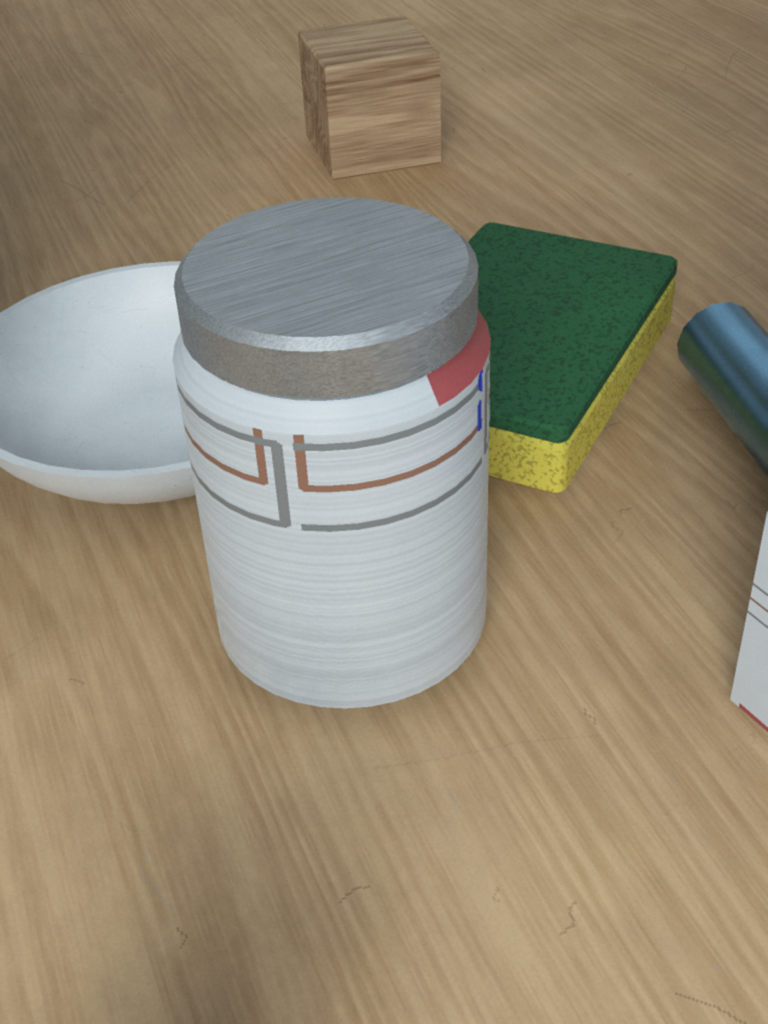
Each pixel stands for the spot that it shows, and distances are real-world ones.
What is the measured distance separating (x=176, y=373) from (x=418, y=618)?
0.259 feet

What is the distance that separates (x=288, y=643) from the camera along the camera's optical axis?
297 mm

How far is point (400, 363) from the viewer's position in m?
0.253

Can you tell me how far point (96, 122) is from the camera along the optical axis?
0.611m

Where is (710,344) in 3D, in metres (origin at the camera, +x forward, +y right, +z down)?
(0.397, 0.102, -0.052)

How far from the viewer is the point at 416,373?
257 mm

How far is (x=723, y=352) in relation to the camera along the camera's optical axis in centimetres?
39.1

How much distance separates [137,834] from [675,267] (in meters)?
0.263

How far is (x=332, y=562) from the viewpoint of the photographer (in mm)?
278

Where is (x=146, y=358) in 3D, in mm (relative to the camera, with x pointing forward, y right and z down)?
(432, -81, -52)

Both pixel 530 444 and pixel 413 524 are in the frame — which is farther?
pixel 530 444

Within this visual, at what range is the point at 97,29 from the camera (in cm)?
71.5

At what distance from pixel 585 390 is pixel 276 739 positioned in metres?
0.141

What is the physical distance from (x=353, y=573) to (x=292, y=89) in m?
0.421

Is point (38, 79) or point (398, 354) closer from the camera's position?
point (398, 354)

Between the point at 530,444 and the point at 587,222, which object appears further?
the point at 587,222

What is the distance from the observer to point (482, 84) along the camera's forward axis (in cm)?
62.9
